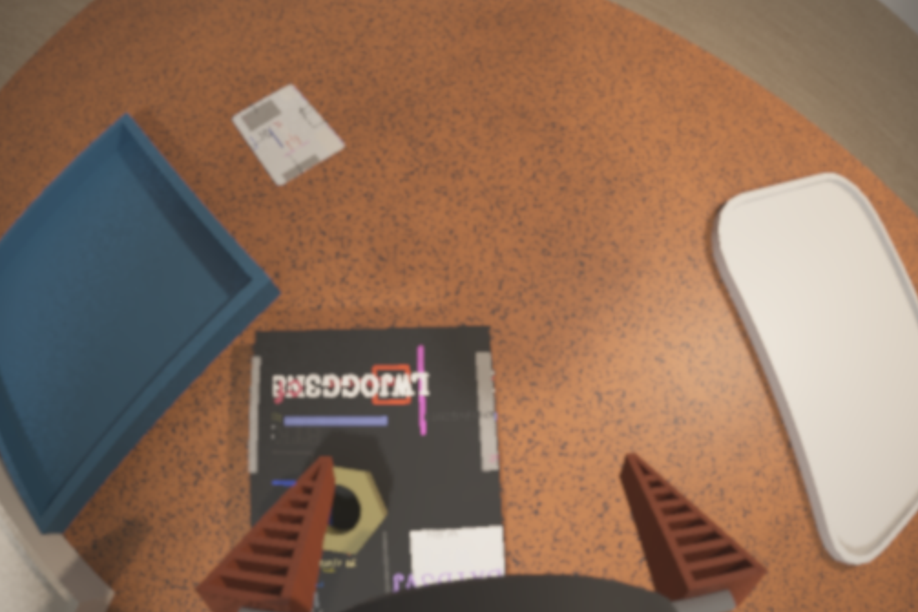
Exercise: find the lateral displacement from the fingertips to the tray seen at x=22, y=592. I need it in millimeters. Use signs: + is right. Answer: -307
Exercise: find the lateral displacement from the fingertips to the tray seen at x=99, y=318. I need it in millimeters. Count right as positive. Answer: -243
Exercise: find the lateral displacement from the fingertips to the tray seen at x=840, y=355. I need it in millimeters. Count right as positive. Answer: 288
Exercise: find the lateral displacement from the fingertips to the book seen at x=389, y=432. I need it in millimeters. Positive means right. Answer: -40
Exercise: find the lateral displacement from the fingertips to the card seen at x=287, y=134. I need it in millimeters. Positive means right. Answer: -125
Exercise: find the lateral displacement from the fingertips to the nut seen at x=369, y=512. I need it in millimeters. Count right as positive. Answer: -46
